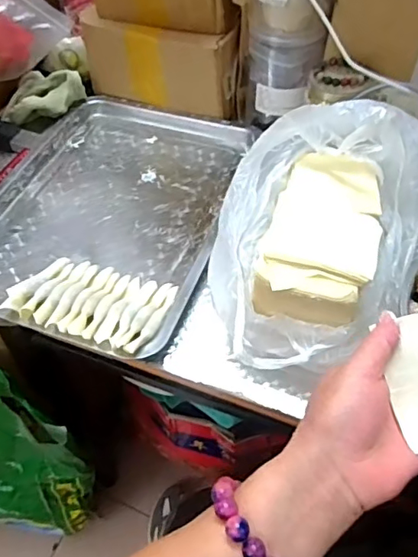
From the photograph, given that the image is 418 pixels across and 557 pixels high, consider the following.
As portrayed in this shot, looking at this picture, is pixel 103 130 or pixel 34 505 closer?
pixel 103 130

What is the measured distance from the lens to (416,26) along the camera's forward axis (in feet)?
1.776

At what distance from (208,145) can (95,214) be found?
0.189m

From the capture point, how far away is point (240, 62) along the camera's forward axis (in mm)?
689

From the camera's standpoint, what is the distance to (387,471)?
0.309 m

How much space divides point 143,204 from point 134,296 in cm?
15.2

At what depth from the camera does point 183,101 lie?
0.727 m

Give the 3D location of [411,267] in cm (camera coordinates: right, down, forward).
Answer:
(18.1, -1.0, 47.6)

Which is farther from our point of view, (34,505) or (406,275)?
(34,505)

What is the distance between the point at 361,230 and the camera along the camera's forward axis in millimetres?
458

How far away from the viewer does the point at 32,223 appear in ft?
2.074

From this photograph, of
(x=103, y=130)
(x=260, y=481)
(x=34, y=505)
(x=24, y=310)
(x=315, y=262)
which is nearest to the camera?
(x=260, y=481)

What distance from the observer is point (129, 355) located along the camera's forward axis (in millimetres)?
488

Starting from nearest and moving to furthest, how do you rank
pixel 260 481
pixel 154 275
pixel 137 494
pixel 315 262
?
pixel 260 481
pixel 315 262
pixel 154 275
pixel 137 494

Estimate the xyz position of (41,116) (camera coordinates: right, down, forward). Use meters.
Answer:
(-0.245, -0.238, 0.756)

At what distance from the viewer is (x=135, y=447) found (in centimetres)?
115.5

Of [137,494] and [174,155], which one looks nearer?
[174,155]

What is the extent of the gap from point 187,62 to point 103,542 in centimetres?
96.3

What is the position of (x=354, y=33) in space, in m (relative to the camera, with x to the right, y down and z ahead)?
(0.165, -0.280, 0.596)

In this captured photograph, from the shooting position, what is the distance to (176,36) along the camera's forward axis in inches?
26.85

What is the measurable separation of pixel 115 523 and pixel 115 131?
0.833 m

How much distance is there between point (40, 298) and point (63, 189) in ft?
0.669

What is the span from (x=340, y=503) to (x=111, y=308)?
29.6cm
